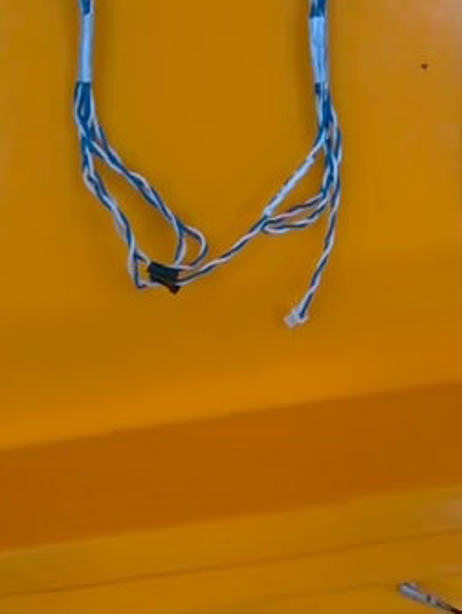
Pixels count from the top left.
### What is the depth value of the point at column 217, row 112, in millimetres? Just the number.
238

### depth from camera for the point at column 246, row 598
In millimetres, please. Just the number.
209

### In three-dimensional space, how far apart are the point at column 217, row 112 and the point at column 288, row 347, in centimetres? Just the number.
8.3

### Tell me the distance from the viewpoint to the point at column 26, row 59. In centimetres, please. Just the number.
22.9

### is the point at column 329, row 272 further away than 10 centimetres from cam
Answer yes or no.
Yes.

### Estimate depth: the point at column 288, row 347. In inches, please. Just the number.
10.2

